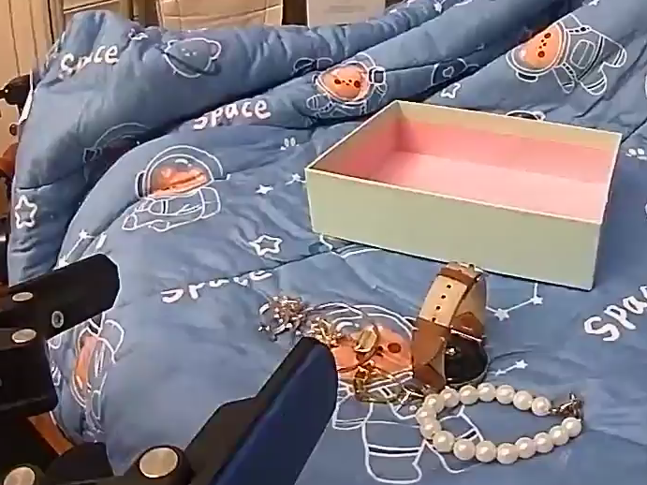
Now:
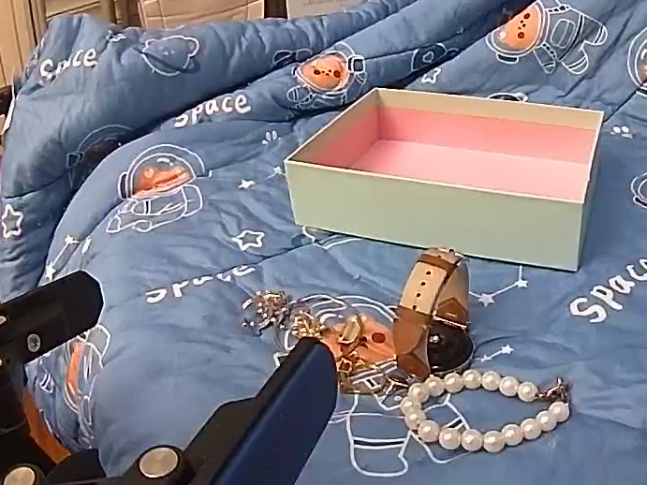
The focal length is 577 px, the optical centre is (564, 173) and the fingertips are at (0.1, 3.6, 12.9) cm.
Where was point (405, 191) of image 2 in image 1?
[423, 204]
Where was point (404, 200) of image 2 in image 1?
[421, 213]
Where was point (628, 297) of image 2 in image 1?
[641, 317]
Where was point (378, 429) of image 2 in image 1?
[393, 437]
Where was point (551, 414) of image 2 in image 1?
[564, 429]
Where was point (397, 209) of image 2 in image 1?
[414, 221]
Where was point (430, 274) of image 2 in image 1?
[450, 288]
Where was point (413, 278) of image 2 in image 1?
[433, 291]
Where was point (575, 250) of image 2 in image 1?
[590, 269]
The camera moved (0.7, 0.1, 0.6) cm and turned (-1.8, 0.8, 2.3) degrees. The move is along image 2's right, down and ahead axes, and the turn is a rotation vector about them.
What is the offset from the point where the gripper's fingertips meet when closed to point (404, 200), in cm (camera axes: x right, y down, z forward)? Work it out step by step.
In image 1: (421, 213)
Lens distortion: too large to triangulate
Estimated depth ≈ 34.6 cm
Right of the camera ≈ -9.9 cm
Down from the camera ≈ 1.7 cm
From the fingertips = (right, down, depth) - fingertips = (-9.9, 1.7, 34.6) - (0.1, 3.6, 12.9) = (-10.0, -1.9, 21.7) cm
If I closed now, would that point be between the fingertips? no
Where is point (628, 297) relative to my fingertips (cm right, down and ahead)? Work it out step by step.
In image 1: (641, 317)
Lens distortion: too large to triangulate
Estimated depth ≈ 33.1 cm
Right of the camera ≈ 3.8 cm
Down from the camera ≈ 7.2 cm
From the fingertips = (right, down, depth) - fingertips = (3.8, 7.2, 33.1) - (0.1, 3.6, 12.9) = (3.7, 3.6, 20.2) cm
If I closed now, would that point be between the fingertips? no
